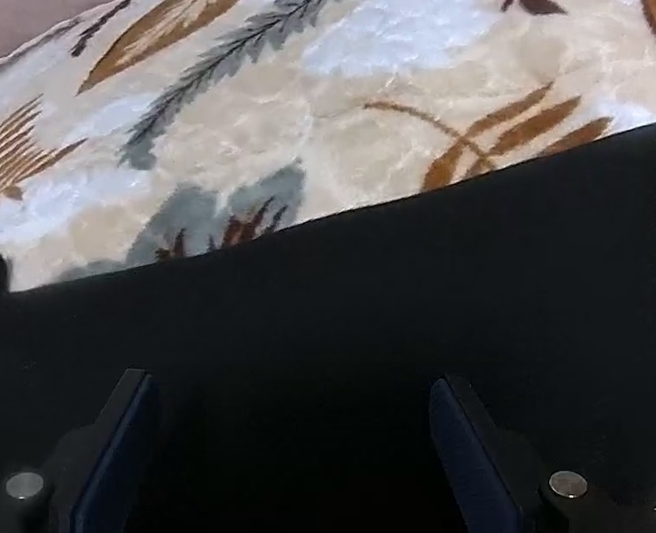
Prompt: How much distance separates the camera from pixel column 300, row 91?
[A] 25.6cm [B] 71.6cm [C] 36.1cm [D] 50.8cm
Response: [A] 25.6cm

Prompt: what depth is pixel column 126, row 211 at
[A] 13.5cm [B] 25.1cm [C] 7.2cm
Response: [B] 25.1cm

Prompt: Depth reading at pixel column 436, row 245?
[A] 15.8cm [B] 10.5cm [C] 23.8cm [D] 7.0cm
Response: [A] 15.8cm

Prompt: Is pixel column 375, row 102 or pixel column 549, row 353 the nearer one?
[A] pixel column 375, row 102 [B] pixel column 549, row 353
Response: [B] pixel column 549, row 353

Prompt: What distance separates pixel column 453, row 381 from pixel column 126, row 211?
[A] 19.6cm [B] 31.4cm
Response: [A] 19.6cm

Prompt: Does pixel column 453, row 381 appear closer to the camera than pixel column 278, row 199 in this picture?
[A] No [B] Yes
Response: [B] Yes

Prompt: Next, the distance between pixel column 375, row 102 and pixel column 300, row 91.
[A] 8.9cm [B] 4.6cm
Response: [B] 4.6cm

